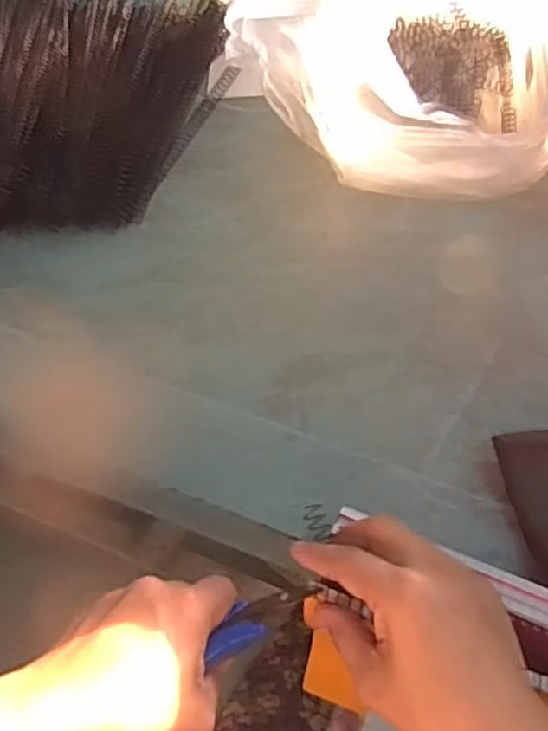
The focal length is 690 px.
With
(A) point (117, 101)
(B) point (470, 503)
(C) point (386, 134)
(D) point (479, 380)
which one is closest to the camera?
(B) point (470, 503)

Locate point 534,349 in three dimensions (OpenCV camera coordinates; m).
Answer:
(0.178, -0.012, 0.467)

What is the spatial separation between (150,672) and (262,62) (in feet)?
1.470

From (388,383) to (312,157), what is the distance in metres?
0.230

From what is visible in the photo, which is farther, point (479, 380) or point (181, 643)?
point (479, 380)

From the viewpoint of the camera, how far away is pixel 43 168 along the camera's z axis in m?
0.541

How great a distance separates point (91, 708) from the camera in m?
0.283

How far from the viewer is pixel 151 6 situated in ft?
2.185

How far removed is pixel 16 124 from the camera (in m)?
0.566

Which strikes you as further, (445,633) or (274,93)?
(274,93)

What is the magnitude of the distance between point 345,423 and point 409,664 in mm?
188

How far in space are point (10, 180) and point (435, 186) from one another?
32.3cm

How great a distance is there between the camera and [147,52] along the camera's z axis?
2.075 feet

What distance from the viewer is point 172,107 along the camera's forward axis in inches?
24.53

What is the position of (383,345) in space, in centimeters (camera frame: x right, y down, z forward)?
(7.8, -1.5, 48.7)

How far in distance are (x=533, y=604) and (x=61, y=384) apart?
0.335 m

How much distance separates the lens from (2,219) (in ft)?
1.772

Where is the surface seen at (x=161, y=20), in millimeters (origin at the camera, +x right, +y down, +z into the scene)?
(-106, -328, 653)

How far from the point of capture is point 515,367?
463 mm

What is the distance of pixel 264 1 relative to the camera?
61.8 centimetres

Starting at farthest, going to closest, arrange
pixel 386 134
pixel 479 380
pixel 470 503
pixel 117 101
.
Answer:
pixel 117 101
pixel 386 134
pixel 479 380
pixel 470 503

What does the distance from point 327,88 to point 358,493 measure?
297 mm
